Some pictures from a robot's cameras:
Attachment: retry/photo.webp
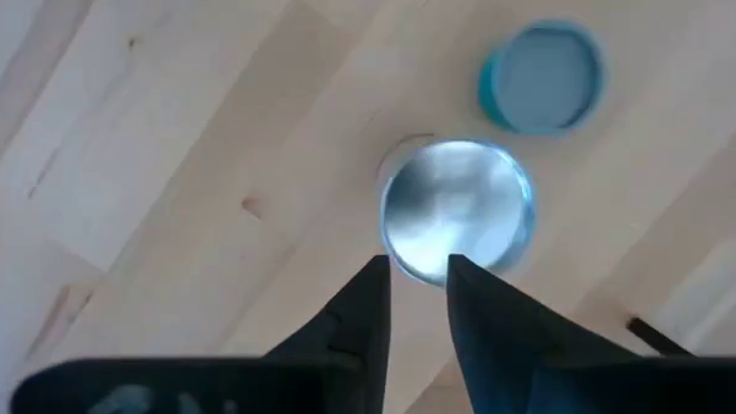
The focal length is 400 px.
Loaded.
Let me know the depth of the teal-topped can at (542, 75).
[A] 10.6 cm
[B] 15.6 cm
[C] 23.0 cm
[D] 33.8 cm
[C]
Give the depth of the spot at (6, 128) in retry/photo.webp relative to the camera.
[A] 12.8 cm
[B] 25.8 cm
[B]
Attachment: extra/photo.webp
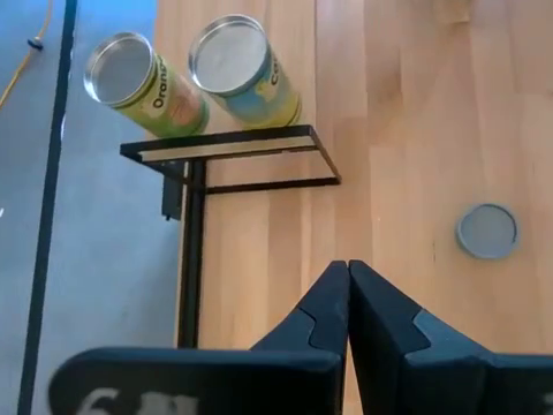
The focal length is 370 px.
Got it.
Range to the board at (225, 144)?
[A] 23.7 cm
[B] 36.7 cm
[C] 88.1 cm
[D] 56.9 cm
[B]
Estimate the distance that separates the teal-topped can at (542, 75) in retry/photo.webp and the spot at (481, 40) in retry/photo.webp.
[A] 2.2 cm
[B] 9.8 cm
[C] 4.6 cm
[C]
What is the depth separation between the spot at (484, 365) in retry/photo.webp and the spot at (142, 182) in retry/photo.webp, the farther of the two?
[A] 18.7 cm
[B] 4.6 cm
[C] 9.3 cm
[A]
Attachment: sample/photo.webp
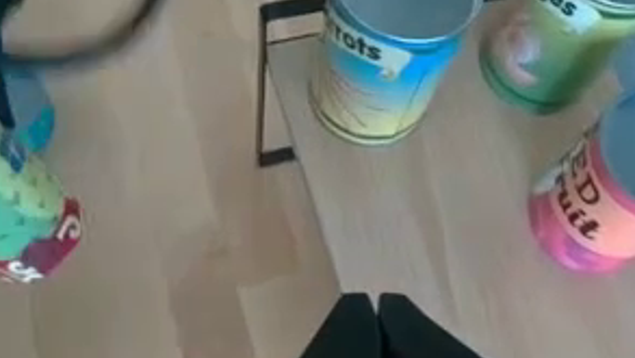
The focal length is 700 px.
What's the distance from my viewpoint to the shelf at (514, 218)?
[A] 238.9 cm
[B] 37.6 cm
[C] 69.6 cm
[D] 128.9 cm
[B]
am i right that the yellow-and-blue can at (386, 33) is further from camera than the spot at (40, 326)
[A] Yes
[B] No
[B]
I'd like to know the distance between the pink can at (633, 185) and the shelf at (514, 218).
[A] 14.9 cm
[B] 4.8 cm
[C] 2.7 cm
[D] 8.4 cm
[D]
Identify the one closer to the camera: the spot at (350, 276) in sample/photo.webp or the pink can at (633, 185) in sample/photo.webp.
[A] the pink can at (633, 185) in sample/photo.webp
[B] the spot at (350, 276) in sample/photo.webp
[A]
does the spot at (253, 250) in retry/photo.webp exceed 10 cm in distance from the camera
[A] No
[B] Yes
[B]
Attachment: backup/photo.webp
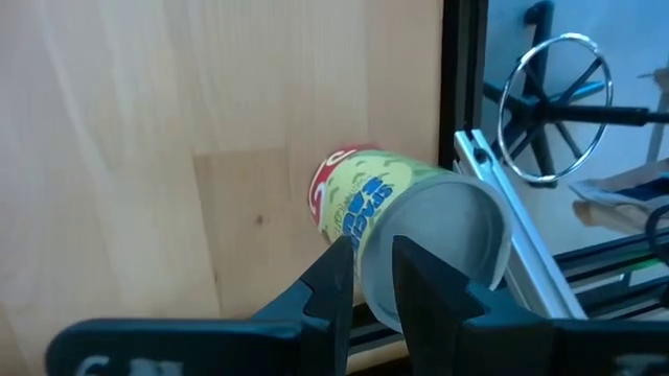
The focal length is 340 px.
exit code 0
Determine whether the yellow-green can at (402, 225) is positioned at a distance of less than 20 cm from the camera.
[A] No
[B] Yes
[B]
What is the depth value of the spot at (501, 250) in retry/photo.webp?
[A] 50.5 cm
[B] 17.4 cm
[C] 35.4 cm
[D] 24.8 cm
[B]
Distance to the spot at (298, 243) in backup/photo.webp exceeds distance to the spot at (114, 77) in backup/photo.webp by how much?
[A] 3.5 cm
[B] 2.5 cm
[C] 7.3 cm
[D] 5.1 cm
[D]
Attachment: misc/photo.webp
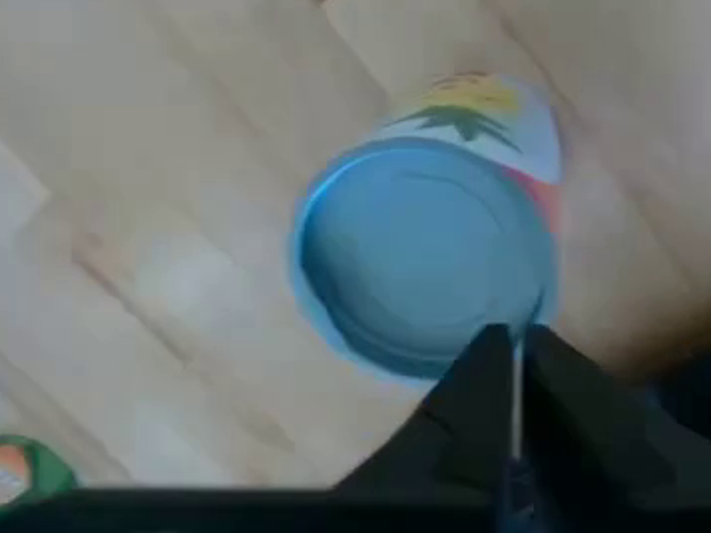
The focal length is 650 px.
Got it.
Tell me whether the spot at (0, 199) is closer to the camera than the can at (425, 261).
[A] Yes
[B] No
[B]
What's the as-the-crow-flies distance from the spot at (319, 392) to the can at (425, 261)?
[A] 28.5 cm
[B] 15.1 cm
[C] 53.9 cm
[B]
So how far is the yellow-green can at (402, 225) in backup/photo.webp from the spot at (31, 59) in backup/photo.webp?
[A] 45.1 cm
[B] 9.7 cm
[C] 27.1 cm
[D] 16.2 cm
[D]
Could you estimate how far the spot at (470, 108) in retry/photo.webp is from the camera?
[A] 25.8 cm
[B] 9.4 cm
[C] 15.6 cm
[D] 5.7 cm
[A]
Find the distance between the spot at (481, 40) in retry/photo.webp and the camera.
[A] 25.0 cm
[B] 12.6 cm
[A]
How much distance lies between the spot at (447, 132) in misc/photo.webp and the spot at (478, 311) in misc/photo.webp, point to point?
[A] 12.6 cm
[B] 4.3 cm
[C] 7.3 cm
[B]
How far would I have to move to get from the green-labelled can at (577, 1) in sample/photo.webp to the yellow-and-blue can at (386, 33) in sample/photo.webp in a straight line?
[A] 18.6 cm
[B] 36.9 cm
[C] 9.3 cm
[C]
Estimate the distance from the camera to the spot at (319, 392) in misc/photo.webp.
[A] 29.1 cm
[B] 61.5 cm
[A]
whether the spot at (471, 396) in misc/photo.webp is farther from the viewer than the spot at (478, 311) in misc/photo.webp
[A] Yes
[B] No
[B]
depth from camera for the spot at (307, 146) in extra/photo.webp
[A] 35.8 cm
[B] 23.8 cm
[A]
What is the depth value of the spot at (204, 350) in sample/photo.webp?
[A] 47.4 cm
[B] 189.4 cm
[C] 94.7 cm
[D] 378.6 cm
[A]
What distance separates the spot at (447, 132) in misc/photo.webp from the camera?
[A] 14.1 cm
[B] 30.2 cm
[A]
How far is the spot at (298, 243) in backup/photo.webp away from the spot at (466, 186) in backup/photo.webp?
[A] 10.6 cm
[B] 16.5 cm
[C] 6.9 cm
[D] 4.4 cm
[A]
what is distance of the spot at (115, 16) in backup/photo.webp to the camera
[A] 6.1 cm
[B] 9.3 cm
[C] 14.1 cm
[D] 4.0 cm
[C]
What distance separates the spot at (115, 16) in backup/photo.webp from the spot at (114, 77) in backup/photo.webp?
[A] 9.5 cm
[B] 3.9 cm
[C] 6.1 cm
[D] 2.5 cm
[D]
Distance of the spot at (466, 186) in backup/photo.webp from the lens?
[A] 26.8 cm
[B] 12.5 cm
[B]
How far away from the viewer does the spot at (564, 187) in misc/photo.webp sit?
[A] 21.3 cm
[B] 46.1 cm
[A]
